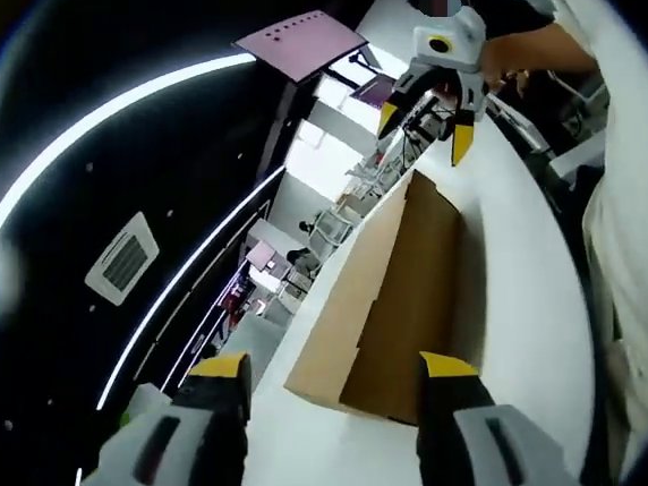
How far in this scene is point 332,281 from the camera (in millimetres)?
897

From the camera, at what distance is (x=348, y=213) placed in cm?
494.6

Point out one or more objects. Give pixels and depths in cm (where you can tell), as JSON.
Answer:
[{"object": "brown cardboard shoe box", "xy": [390, 307], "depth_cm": 17.7}, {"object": "white sleeve", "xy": [638, 239]}, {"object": "white table", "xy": [514, 262], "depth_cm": 16.8}]

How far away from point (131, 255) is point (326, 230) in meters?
2.883

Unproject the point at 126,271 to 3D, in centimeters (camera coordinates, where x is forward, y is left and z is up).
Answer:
(198.5, 223.4, -28.7)

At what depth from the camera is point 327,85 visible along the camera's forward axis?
14.190ft

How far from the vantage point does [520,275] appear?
6.03 inches

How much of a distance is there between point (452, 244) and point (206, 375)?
28.4cm

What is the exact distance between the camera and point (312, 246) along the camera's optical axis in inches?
129.71

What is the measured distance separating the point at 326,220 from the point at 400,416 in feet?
12.712

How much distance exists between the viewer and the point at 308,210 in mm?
5409

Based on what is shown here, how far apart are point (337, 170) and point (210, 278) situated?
12.427 feet

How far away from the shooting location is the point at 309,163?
526.9 centimetres

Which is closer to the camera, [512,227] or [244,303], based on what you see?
[512,227]

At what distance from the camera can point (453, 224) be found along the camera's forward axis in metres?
0.287

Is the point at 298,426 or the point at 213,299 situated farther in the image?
the point at 213,299

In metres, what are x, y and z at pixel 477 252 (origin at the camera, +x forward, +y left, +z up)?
(0.232, -0.175, -0.009)

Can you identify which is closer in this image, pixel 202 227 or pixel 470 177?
pixel 470 177
